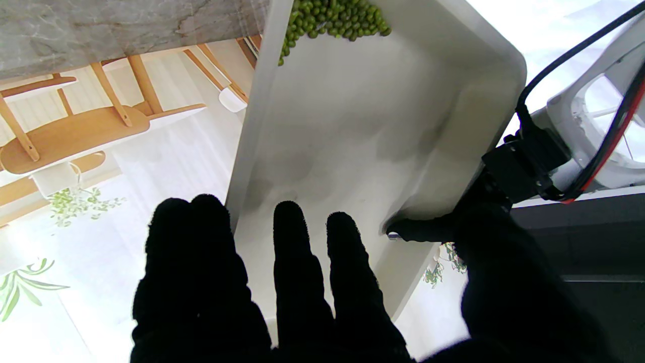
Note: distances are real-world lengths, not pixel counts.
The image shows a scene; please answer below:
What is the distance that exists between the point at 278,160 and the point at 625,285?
3356 mm

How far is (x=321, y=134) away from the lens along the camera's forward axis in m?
0.205

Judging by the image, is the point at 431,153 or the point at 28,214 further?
the point at 28,214

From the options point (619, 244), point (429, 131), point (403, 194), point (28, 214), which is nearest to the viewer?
point (429, 131)

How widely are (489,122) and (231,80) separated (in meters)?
0.434

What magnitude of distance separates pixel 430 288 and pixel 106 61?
826mm

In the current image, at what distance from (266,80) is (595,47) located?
5.456 ft

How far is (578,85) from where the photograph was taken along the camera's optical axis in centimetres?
19.3

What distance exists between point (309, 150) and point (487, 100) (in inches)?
6.79

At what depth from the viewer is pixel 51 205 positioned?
0.346m

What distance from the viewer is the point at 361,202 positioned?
0.261 m

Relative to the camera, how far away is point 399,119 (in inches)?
9.55

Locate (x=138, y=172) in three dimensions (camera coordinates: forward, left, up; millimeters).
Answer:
(399, 258, 17)

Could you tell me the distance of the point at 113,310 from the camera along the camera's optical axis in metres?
0.345

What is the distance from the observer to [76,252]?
1.131ft

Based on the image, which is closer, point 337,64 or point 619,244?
point 337,64

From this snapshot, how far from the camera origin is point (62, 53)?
35.2 cm

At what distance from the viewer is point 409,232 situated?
27.2 cm

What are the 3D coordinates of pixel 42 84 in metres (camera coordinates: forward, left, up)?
(0.378, 0.384, 0.138)

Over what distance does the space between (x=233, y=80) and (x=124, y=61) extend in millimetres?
170

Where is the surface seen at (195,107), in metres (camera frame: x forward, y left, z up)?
(0.462, 0.202, 0.128)

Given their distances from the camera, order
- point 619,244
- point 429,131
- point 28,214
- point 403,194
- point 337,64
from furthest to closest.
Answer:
point 619,244 → point 28,214 → point 403,194 → point 429,131 → point 337,64

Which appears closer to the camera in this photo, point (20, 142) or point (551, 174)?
point (551, 174)
